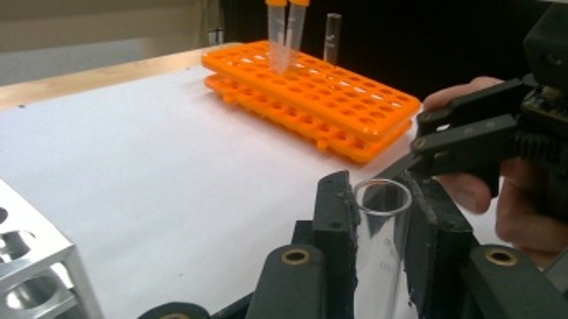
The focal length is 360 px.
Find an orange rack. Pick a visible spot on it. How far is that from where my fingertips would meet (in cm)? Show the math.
Where the fingertips would meet: pixel (370, 203), depth ≈ 11.2 cm
Orange rack: pixel (333, 106), depth ≈ 37.4 cm
Forward = object depth - fingertip depth = 37.4 - 11.2 = 26.2 cm
Right of the fingertips ≈ -1.6 cm
Down from the fingertips ≈ -9.8 cm
Straight-line distance = sqrt(forward^2 + right^2 + down^2) = sqrt(26.2^2 + (-1.6)^2 + (-9.8)^2) = 28.0 cm
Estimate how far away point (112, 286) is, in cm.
22.2
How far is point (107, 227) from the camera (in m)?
0.258
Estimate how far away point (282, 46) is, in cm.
39.6
